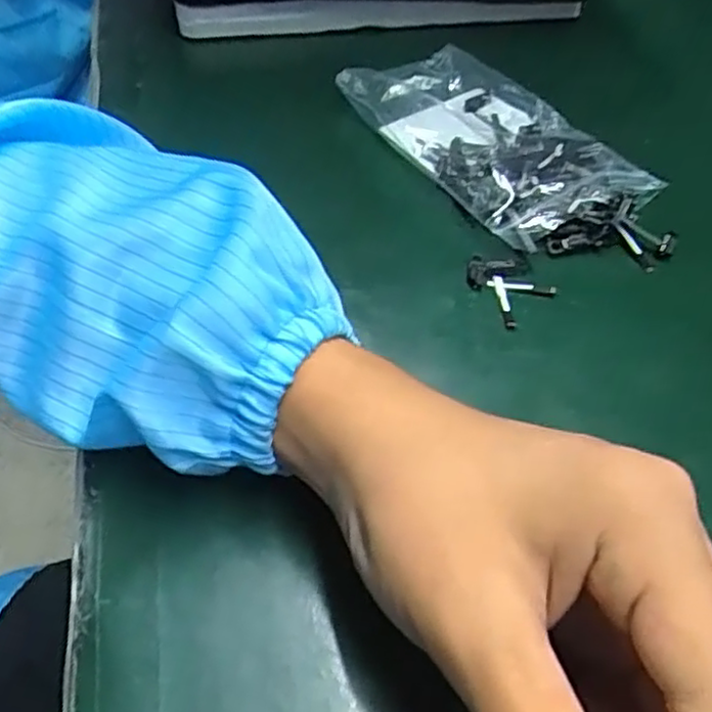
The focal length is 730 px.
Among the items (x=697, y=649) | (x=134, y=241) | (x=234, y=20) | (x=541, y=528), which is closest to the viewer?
(x=697, y=649)

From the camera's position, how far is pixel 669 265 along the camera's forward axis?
0.32 metres

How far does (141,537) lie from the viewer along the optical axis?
233 mm

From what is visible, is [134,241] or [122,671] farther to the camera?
[134,241]

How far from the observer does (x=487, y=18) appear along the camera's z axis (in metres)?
0.45

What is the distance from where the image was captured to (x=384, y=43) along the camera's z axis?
1.493 feet

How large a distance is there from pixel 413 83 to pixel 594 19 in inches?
6.02

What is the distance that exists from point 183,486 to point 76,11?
59.2 centimetres

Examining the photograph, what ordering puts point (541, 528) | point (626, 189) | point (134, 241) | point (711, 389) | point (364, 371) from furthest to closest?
point (626, 189) > point (711, 389) > point (134, 241) > point (364, 371) > point (541, 528)

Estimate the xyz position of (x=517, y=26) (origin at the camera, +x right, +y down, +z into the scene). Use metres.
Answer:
(0.101, -0.207, 0.456)

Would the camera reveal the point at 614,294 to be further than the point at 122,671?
Yes

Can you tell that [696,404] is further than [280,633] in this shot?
Yes

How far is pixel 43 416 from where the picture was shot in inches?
9.15

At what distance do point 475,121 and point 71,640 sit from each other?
301mm

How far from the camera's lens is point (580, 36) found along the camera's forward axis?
1.540 feet

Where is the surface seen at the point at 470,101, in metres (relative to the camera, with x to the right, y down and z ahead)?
(0.061, -0.135, 0.387)

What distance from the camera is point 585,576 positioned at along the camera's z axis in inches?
6.02

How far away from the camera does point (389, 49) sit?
1.518 feet

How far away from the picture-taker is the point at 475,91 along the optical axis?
392 millimetres

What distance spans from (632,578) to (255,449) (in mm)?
109

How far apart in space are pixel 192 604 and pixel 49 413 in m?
0.07

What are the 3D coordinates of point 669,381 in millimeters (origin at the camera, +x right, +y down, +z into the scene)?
(122, 10, 283)

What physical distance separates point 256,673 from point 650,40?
18.96 inches
